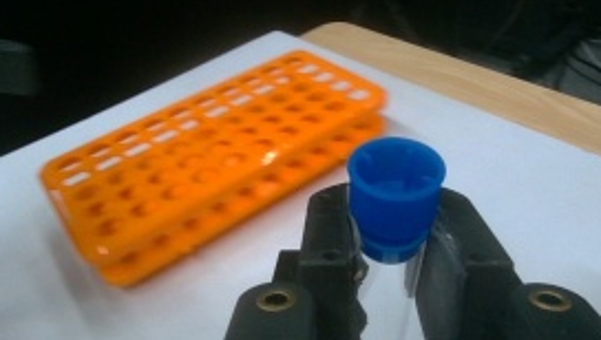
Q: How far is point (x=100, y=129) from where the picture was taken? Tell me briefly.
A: Roughly 494 mm from the viewpoint.
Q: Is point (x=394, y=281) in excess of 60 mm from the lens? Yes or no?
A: Yes
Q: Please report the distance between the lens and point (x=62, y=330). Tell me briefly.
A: Depth: 306 mm.
